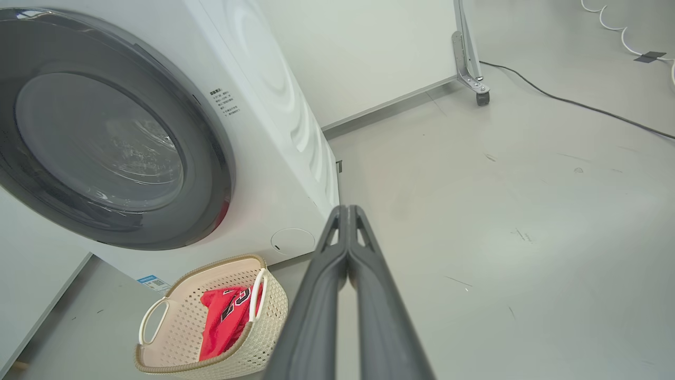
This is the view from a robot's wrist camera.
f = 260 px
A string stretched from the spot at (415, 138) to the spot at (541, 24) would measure 100 centimeters.
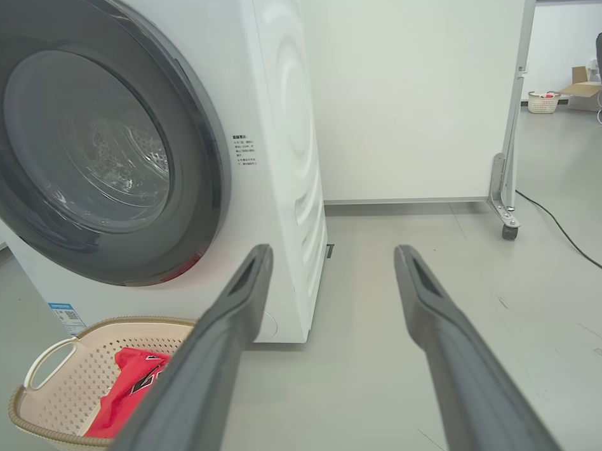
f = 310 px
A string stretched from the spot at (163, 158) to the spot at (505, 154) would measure 103 centimeters.
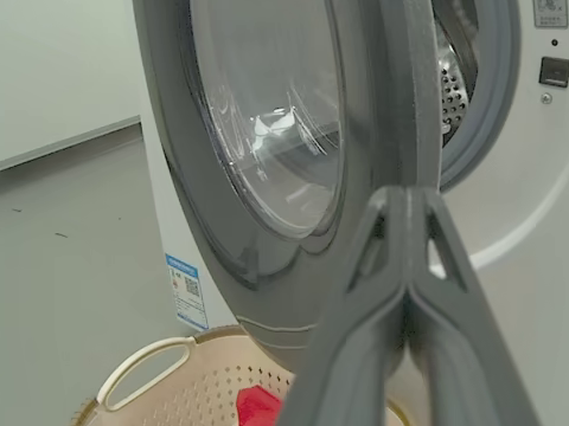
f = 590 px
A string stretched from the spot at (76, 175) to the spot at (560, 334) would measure 130 centimeters.
